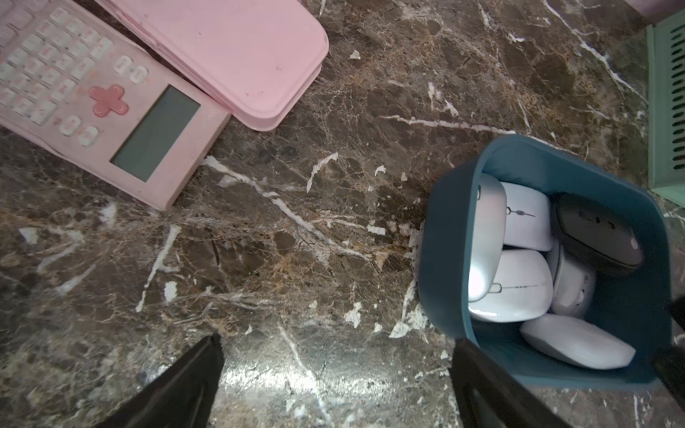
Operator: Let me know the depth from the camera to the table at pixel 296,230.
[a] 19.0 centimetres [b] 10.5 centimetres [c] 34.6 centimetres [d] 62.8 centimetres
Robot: a
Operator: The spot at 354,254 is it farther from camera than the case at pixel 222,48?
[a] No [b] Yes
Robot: b
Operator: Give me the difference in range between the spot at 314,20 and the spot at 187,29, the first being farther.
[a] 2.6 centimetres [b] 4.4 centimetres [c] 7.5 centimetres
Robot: a
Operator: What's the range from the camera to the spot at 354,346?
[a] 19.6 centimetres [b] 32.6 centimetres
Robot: a
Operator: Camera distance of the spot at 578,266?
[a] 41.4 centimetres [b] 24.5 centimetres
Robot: b
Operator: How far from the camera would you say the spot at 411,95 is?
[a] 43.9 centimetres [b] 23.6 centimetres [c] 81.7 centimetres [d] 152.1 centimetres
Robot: b
